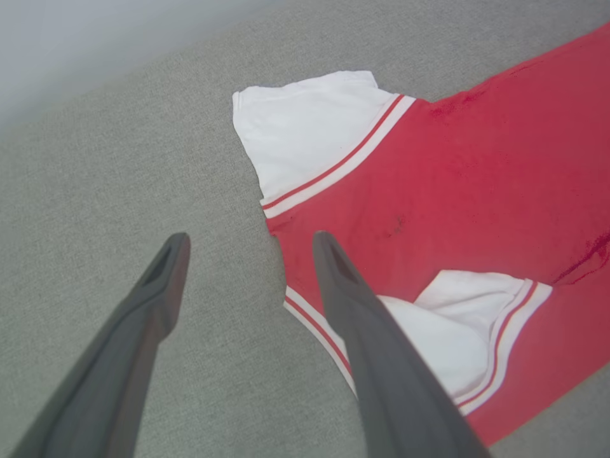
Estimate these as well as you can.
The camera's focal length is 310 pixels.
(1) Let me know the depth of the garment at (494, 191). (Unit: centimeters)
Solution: 27.5
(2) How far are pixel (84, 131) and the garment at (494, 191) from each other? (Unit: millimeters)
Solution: 392
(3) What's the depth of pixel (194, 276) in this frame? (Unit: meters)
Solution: 0.244
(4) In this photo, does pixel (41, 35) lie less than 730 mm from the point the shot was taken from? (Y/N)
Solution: Y
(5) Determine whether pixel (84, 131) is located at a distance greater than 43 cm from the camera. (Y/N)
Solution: N
